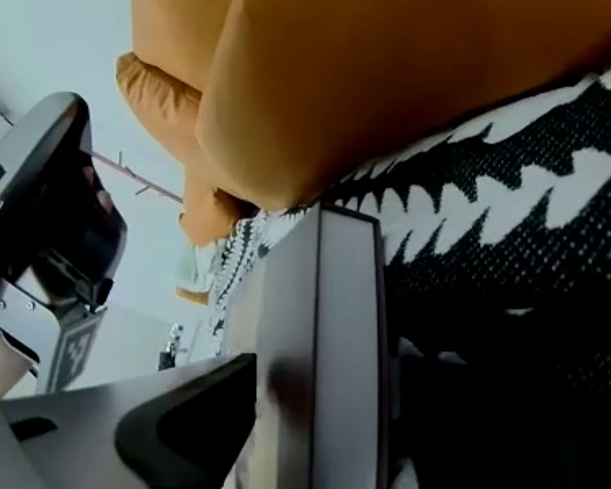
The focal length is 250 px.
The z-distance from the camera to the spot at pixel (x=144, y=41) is 24 centimetres.
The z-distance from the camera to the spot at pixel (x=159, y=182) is 159 centimetres.
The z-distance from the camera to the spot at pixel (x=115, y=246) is 16 centimetres.
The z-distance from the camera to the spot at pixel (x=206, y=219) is 89 centimetres.
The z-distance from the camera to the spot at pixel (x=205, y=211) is 87 centimetres.
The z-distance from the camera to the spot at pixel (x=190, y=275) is 124 centimetres.
